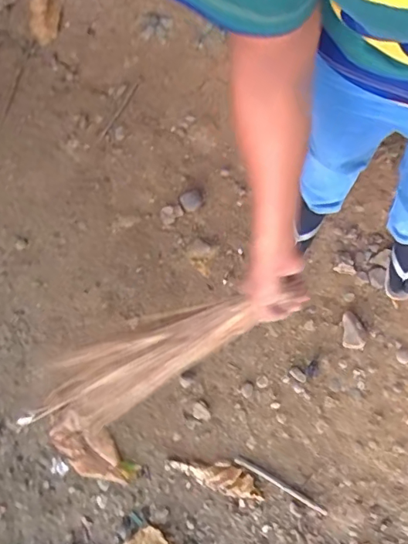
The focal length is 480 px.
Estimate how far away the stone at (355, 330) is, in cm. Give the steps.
Edges: (352, 312), (353, 349)
True size ≈ 9.4 cm
Size in the image = sqrt((353 - 352)^2 + (349 - 312)^2) = 37 px
Distance = focal length * true size / size in the image = 480 * 9.4 / 37 = 121.9 cm
